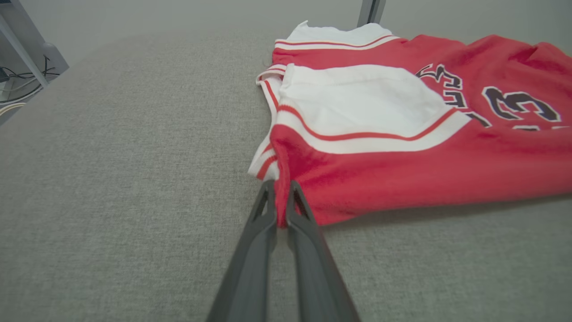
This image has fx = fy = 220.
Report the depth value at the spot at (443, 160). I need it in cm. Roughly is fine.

From where the picture was taken, the spot at (443, 160) is about 14 cm away.

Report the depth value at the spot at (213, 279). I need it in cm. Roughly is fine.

From where the picture was taken, the spot at (213, 279) is about 11 cm away.

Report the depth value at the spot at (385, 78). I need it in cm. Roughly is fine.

From where the picture was taken, the spot at (385, 78) is about 18 cm away.

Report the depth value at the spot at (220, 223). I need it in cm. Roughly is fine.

From where the picture was taken, the spot at (220, 223) is about 13 cm away.

